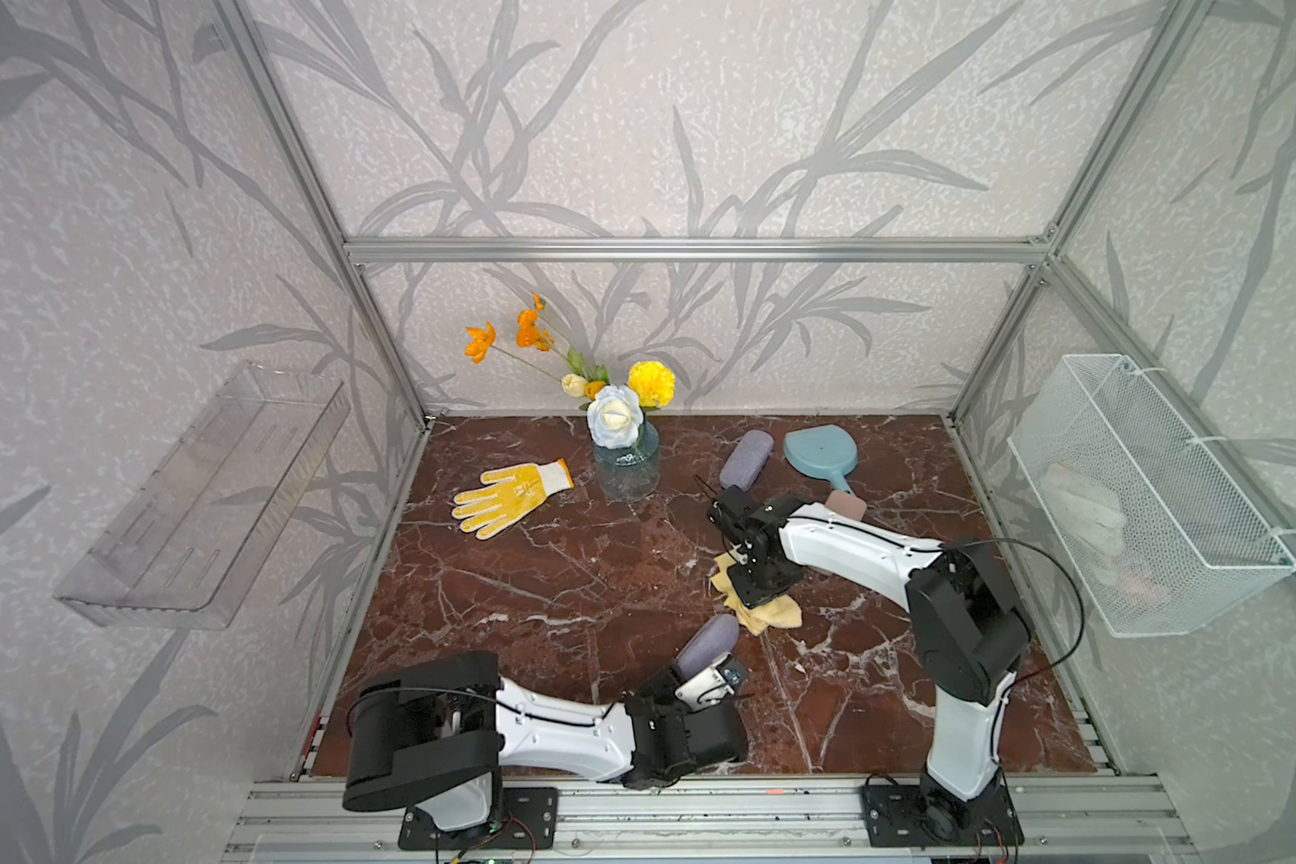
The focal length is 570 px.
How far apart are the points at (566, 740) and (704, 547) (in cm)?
55.0
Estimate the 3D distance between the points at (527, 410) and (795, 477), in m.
0.60
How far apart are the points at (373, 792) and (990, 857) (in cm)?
75.1
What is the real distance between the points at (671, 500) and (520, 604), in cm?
33.4
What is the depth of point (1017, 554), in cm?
106.8
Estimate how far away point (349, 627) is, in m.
0.98
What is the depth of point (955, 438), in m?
1.23
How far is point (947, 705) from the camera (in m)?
0.57
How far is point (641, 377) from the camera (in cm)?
85.6
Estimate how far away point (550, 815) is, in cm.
74.7
